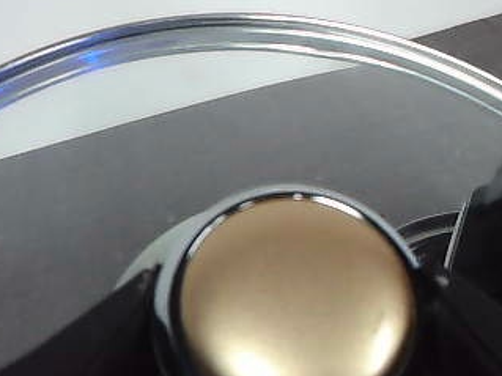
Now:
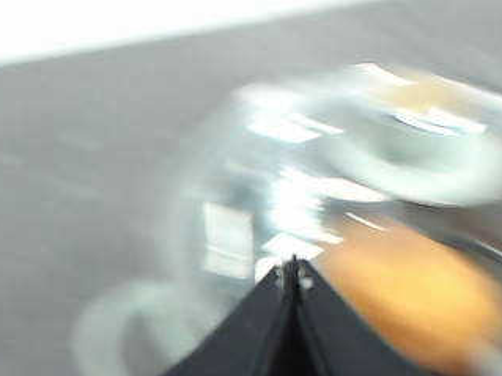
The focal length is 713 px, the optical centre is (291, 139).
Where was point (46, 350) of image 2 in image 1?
out of view
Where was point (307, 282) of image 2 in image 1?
on the gripper
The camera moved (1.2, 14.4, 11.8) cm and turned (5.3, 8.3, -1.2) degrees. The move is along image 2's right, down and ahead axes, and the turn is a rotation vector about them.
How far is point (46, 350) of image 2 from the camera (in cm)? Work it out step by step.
Same point in image 1: out of view, so can't triangulate
Depth by eye: about 42.6 cm
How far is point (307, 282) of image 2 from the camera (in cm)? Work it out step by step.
Same point in image 1: it moves with the camera, so can't triangulate
Depth by eye: about 11.8 cm
